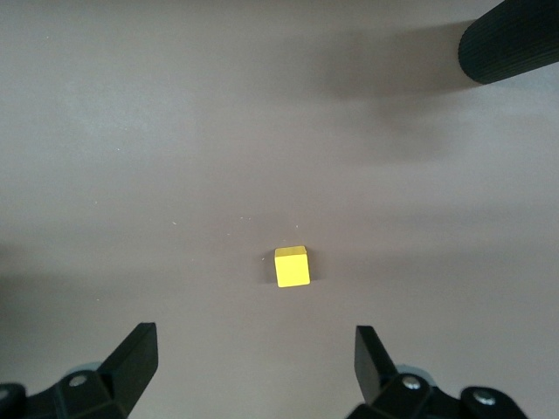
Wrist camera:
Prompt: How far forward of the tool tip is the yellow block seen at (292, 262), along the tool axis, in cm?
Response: 34.5 centimetres.

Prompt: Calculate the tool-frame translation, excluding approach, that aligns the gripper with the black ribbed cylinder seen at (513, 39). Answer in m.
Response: The in-plane displacement from the gripper axis to the black ribbed cylinder seen at (513, 39) amounts to 0.277 metres right and 0.228 metres up.

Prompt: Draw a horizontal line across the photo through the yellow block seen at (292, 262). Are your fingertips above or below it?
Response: The fingertips appear below the yellow block seen at (292, 262) in the photo.

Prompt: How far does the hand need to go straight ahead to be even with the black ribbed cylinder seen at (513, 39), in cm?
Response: Approximately 24.4 centimetres.

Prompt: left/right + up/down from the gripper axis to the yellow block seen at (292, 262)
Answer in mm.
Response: To center the yellow block seen at (292, 262) on the tool axis, the gripper moves 30 millimetres right and 59 millimetres down.

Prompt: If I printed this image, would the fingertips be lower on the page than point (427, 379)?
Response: No.

